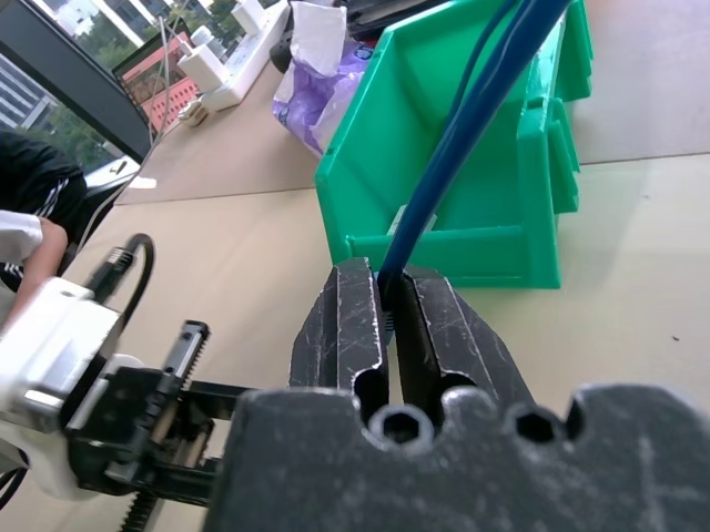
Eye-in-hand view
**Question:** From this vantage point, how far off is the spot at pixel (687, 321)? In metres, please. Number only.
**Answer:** 0.173

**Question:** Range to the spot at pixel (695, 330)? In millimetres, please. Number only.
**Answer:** 170

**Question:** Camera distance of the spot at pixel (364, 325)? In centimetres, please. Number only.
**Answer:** 7.1

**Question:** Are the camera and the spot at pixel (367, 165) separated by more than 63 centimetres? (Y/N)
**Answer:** N

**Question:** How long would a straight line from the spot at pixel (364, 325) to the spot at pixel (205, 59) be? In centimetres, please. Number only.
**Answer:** 63.2

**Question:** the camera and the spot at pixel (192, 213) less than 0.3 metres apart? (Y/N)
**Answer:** N

